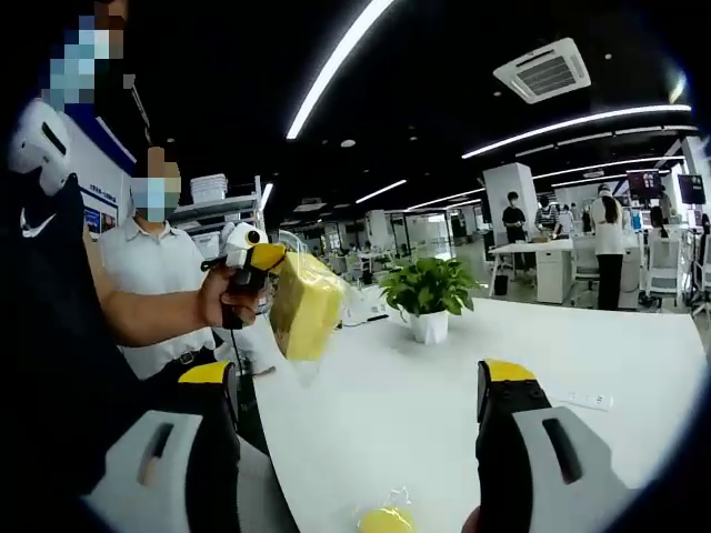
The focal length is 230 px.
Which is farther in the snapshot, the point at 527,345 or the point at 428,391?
the point at 527,345

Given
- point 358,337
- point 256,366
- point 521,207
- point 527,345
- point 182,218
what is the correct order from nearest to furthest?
point 527,345 < point 256,366 < point 358,337 < point 182,218 < point 521,207

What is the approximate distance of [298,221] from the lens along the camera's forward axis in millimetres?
5718

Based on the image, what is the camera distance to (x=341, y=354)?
85.9 centimetres

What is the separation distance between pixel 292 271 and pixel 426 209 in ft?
19.285

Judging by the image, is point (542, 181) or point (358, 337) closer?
point (358, 337)

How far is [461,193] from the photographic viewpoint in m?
5.475

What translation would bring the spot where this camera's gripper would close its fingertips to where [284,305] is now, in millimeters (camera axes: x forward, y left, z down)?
(78, 77, -15)

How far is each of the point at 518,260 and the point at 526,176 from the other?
2.752 metres

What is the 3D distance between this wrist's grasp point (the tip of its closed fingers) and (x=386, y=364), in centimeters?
67.1

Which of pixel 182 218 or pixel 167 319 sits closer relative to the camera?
pixel 167 319

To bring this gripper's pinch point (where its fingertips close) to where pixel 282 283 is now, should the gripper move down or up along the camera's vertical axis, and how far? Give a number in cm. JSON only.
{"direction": "up", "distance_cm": 3.4}

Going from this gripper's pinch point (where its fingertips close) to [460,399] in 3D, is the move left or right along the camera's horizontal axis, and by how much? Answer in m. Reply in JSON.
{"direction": "right", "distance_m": 0.245}

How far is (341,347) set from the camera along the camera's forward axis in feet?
3.056

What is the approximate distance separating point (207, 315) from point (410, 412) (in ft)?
1.589

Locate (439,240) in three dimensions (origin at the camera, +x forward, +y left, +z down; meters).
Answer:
(5.604, -2.062, -0.545)

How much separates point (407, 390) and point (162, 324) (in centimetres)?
59.4

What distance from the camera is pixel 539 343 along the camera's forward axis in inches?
22.40

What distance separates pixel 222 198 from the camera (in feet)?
7.077

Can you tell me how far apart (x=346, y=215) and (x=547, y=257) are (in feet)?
15.439

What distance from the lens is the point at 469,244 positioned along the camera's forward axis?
18.386 ft

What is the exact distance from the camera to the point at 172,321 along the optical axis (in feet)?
0.908

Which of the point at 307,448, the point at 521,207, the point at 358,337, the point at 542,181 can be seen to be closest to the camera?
the point at 307,448

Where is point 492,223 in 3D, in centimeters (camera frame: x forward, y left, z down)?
(509.4, -338.4, -95.8)

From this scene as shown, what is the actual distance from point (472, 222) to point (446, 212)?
80.5 cm

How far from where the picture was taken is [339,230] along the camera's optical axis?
5.925 meters

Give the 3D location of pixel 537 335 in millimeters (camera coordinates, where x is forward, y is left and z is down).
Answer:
(620, -640, 263)
